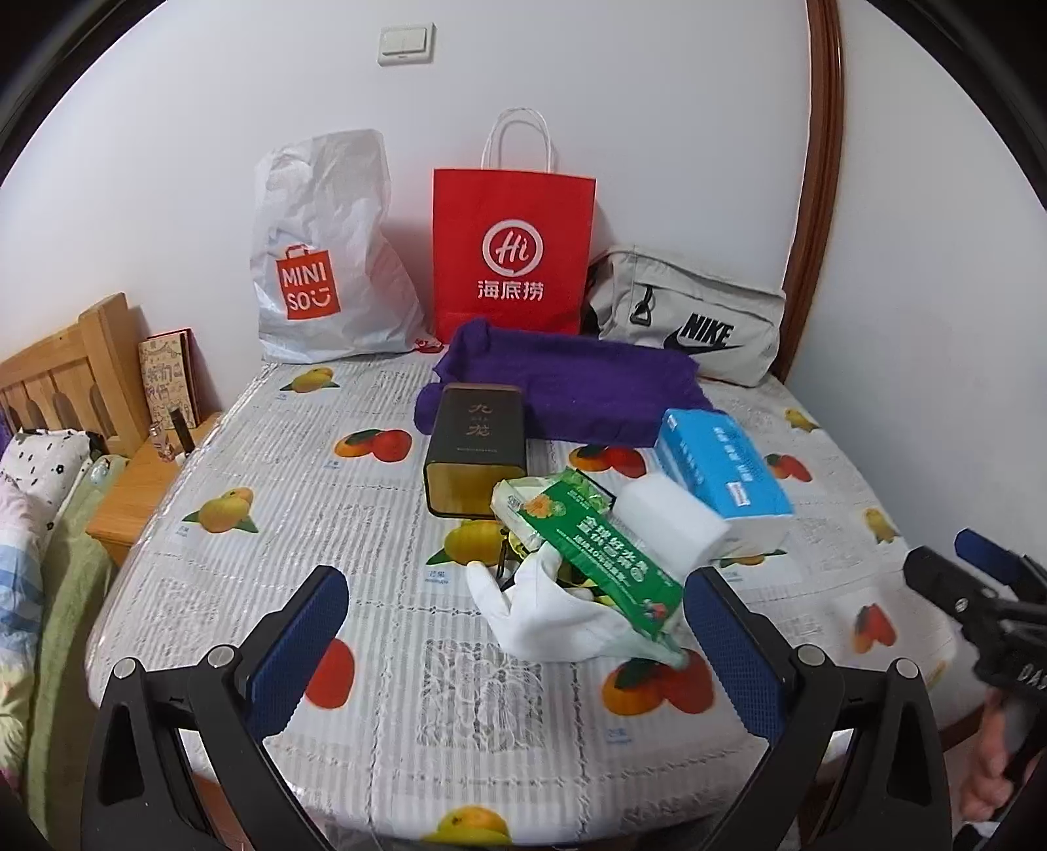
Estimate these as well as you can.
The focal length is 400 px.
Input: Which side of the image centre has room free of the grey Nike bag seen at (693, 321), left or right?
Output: left
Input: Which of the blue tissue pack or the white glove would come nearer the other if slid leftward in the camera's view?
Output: the blue tissue pack
